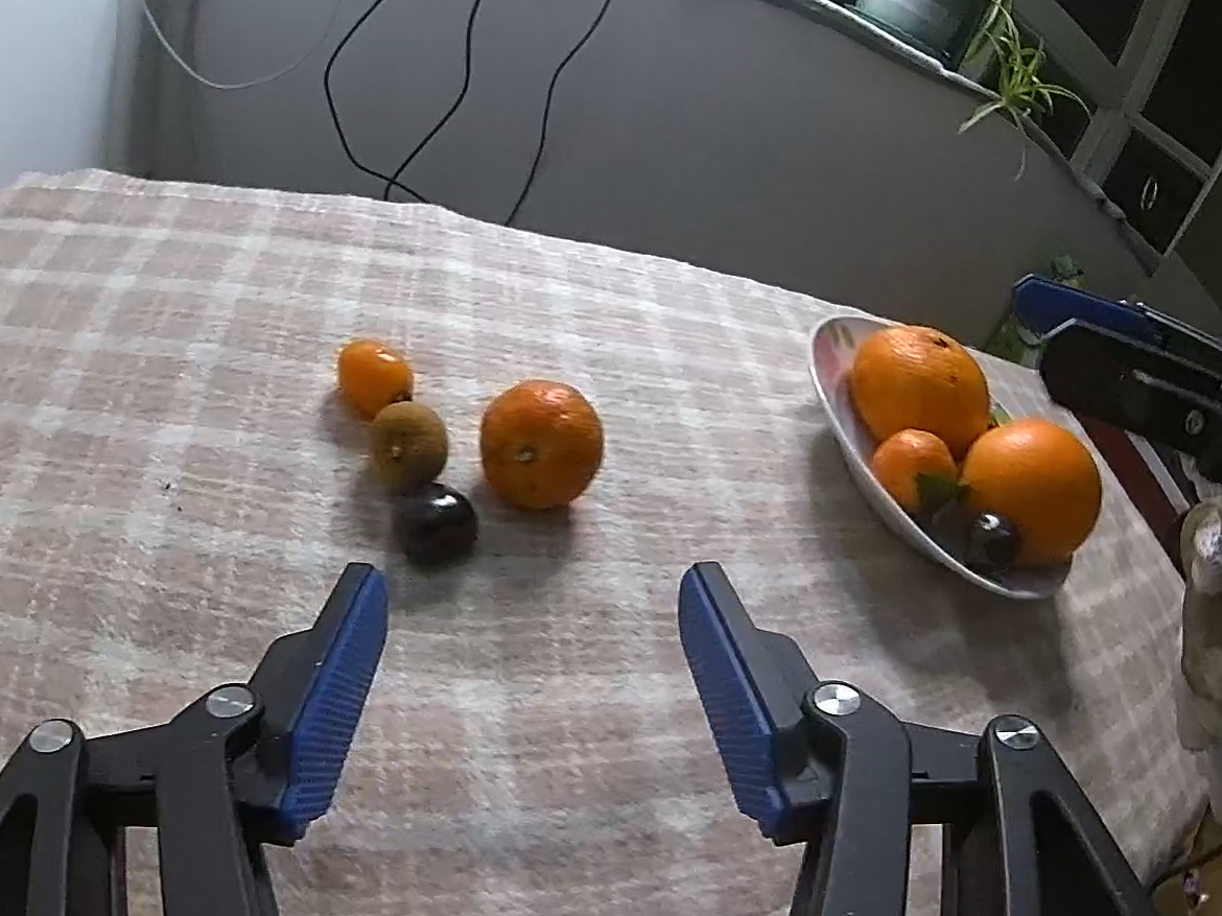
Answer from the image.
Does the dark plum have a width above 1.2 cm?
Yes
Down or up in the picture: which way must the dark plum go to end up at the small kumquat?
Up
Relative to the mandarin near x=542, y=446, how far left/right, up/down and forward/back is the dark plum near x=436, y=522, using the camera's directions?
3.0 cm left, 2.1 cm down, 1.1 cm back
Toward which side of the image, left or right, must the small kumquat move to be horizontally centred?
Right
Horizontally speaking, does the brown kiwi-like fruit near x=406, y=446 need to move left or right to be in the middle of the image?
Right
